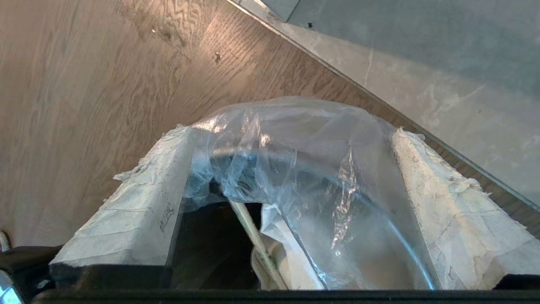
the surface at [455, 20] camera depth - 0.355 m
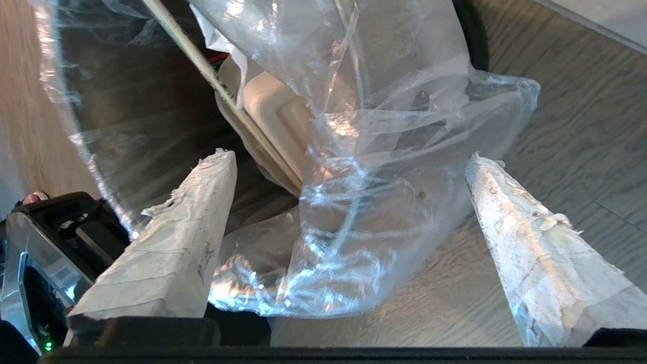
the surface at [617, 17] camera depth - 0.293 m
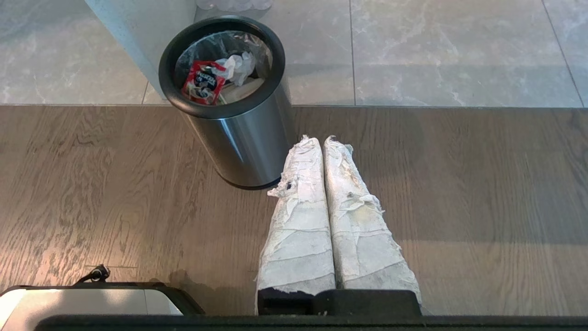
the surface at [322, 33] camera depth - 0.951 m
